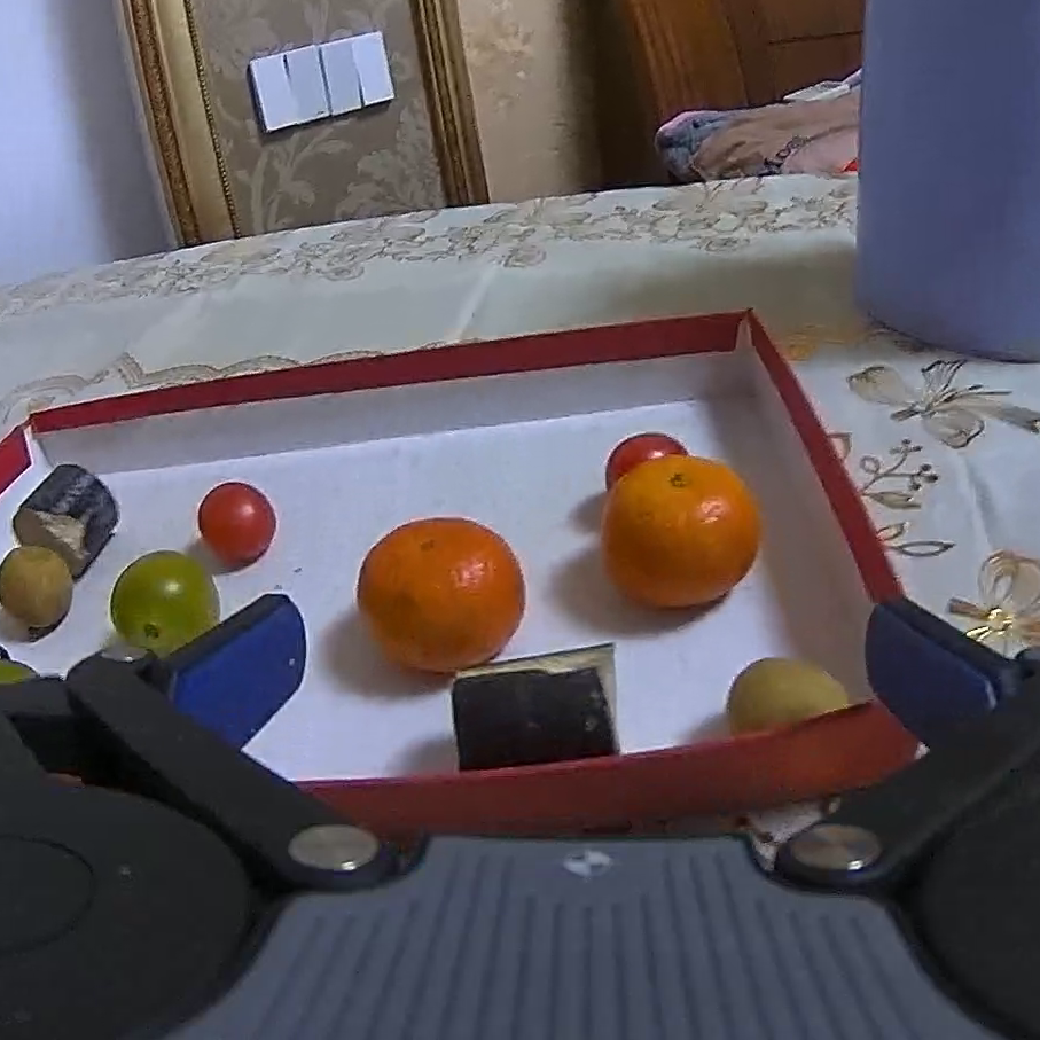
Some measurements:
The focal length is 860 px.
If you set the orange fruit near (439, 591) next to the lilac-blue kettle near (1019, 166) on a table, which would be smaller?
The orange fruit.
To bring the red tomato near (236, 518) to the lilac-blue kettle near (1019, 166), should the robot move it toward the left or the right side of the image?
Right.
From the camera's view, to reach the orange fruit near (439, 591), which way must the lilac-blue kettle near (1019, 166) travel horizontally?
Left.
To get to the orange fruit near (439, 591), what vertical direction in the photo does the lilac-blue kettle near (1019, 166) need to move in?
Down.
